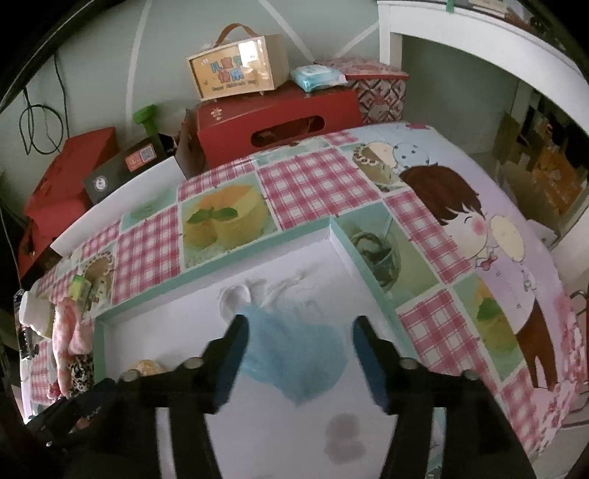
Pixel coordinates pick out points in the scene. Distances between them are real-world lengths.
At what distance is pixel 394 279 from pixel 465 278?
3.17 inches

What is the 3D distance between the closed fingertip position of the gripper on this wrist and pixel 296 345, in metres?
0.056

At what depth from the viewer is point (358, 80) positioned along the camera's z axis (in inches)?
14.85

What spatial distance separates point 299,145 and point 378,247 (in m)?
0.211

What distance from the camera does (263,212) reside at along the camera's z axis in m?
0.254

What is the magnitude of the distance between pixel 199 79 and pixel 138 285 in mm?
465

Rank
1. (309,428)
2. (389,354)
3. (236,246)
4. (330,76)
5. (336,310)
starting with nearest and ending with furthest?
(389,354), (309,428), (336,310), (236,246), (330,76)

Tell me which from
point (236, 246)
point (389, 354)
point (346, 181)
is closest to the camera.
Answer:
point (389, 354)

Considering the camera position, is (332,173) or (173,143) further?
(173,143)

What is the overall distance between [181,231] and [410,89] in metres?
0.877

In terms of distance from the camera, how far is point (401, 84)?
40.1 cm

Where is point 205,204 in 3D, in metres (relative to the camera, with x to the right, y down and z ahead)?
(-0.123, -0.074, 0.275)

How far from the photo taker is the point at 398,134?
1.030ft

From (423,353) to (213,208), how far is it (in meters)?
0.280

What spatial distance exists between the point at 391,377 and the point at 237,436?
0.489 feet

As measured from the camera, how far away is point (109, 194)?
0.295 metres

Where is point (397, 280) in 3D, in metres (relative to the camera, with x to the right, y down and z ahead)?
(0.092, 0.019, 0.196)

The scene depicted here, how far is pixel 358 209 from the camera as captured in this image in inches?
9.51

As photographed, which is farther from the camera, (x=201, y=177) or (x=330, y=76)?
(x=330, y=76)

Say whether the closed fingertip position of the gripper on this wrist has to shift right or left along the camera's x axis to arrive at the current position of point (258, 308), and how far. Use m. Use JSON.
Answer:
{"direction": "left", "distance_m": 0.036}

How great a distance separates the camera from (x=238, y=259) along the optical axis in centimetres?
20.6

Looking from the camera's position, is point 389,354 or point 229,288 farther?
point 229,288

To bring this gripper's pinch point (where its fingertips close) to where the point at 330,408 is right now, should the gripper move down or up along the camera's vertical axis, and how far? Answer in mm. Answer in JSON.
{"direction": "down", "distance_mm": 77}

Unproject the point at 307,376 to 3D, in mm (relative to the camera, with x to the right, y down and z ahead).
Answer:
(7, 91, 161)

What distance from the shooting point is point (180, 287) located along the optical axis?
201 millimetres

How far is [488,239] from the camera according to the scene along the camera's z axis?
192 millimetres

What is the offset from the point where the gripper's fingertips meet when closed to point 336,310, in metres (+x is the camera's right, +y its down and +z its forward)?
(0.031, 0.006, 0.057)
